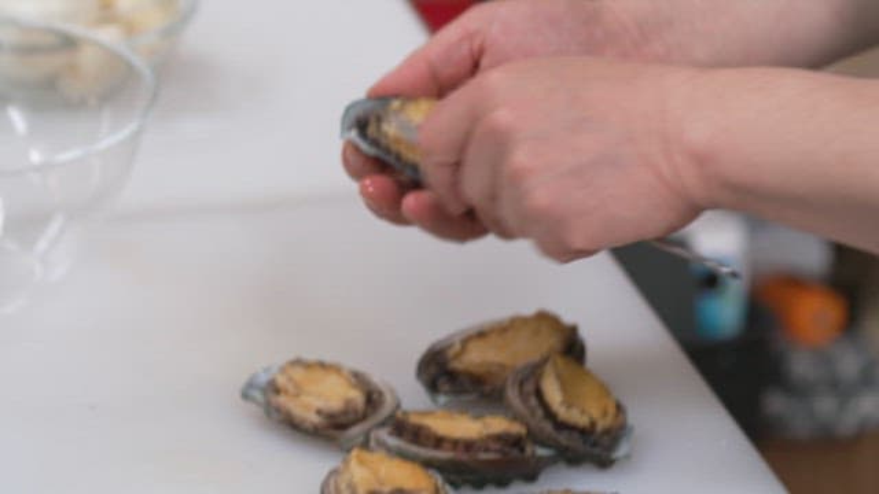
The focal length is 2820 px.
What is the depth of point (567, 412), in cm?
117.3
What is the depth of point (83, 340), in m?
1.259
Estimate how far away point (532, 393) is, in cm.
118.0
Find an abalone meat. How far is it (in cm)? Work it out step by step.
Position in the image: (464, 446)
Edges: (372, 431), (554, 461)
Span in pixels = sqrt((554 - 372)^2 + (461 - 431)^2) = 184 px
True span ≈ 7.5 cm
Distance from the camera = focal length * true span / span in pixels = 2820 * 7.5 / 184 = 114.9 cm
